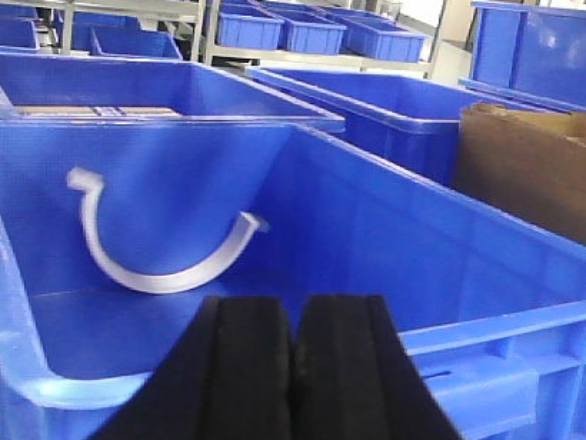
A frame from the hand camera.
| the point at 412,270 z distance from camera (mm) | 556 |
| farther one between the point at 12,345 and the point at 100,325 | point at 100,325 |
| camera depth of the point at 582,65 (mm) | 1155 |
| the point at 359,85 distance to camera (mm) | 1207 |
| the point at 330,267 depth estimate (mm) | 651 |
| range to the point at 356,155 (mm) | 616 |
